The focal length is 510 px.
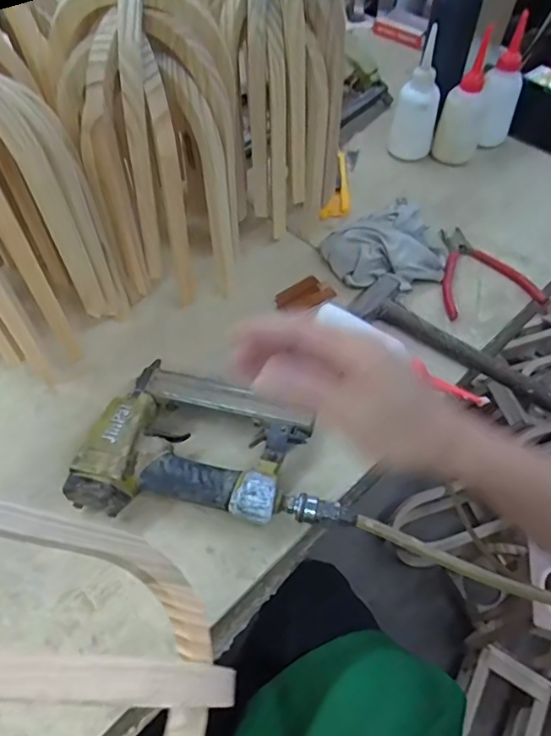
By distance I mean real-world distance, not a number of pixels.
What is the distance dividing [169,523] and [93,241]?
262 millimetres

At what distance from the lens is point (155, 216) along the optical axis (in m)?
0.490

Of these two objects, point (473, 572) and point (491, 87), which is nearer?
point (473, 572)

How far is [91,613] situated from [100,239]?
32.4 cm

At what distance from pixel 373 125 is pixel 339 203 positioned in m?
0.191

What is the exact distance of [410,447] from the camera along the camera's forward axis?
0.274m

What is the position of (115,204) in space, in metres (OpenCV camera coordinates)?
(-0.148, -0.151, 0.473)

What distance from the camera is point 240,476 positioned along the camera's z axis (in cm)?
42.8

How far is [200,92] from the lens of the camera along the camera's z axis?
0.434 m

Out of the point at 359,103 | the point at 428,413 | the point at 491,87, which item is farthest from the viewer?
the point at 359,103

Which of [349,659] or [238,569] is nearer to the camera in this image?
[238,569]

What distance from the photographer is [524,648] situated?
0.876 m

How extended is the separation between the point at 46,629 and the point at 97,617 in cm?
3.8

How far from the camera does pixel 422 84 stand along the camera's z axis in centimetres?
71.4

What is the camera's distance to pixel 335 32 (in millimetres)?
495

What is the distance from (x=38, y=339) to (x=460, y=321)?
1.449 ft

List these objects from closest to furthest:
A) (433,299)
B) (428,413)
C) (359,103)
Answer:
(428,413)
(433,299)
(359,103)

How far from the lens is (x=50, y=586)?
1.372 ft

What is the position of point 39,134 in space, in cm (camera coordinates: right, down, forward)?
(-17.3, -17.1, 37.5)

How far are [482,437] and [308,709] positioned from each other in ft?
1.183

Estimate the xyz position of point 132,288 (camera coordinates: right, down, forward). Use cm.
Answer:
(-15.6, -8.7, 56.0)

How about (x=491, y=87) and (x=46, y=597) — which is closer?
(x=46, y=597)

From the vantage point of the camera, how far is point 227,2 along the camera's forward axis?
0.467m
